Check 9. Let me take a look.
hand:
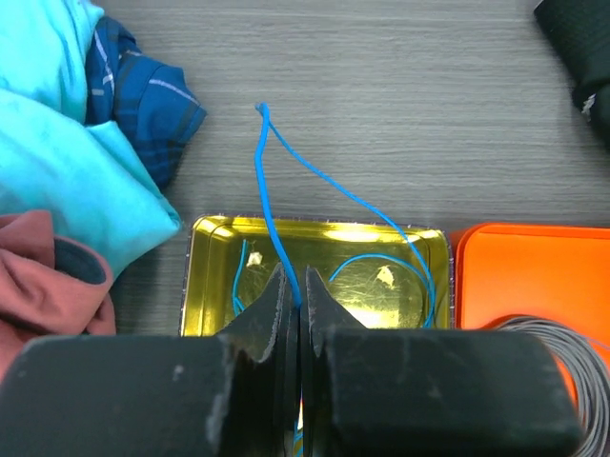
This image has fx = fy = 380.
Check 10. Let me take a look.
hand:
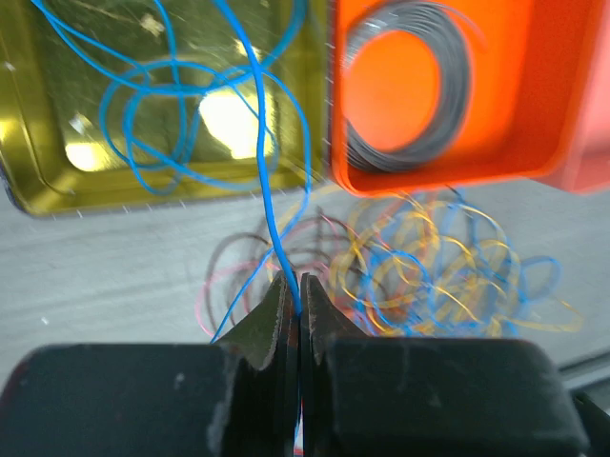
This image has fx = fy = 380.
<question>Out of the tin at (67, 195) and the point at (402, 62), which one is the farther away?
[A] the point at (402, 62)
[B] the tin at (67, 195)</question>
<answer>[A]</answer>
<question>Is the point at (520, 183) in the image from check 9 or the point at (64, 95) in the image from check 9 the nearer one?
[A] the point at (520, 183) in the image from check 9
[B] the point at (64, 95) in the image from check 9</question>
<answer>[B]</answer>
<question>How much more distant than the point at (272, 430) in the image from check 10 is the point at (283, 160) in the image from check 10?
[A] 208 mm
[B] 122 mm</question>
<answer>[A]</answer>
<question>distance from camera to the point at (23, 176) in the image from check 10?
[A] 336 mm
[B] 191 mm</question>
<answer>[B]</answer>
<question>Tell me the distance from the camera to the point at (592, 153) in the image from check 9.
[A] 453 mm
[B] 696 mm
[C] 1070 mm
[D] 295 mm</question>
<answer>[D]</answer>
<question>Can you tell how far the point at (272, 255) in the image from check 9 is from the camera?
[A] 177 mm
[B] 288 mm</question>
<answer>[B]</answer>
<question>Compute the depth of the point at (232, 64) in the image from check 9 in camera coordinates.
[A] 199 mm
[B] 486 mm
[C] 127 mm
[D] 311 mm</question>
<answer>[D]</answer>
